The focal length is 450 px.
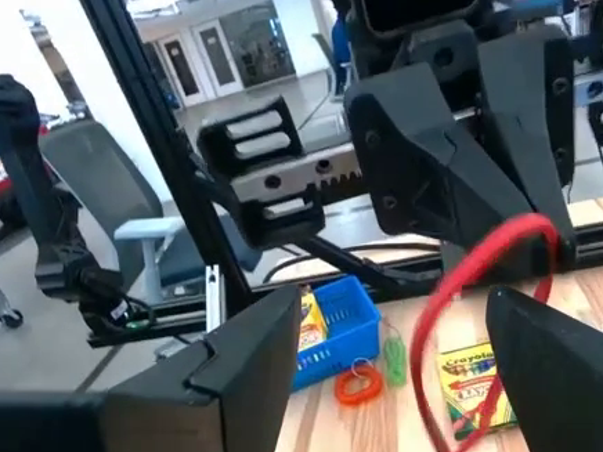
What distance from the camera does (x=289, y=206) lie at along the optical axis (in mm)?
188

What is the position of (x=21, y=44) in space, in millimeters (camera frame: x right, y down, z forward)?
(-2436, -1590, 4208)

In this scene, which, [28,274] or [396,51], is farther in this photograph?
[28,274]

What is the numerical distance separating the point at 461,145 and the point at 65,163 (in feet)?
5.87

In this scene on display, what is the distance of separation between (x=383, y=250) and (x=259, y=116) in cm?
58.9

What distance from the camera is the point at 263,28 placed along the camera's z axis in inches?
181.97

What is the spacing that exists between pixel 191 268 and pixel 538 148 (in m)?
1.67

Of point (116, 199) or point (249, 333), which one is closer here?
point (249, 333)

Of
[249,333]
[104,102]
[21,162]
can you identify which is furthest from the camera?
[104,102]

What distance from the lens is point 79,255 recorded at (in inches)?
28.38

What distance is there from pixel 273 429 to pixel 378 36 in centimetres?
13.7

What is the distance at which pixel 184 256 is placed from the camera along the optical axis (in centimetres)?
175.3

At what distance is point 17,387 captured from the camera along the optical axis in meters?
2.46

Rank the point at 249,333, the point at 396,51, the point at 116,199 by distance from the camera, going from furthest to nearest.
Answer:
the point at 116,199 → the point at 396,51 → the point at 249,333

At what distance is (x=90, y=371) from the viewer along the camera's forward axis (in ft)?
7.75

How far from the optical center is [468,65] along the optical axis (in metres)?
0.15

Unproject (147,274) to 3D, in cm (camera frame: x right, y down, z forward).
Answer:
(-54.8, 17.4, 168.4)

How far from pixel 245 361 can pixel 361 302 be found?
49.9cm

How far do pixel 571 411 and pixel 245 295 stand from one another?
613 mm

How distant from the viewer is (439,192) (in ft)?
0.45

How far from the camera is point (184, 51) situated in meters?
4.79

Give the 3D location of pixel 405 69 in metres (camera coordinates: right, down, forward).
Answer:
(0.034, -0.050, 0.140)

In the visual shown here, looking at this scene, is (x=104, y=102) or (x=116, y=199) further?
(x=104, y=102)
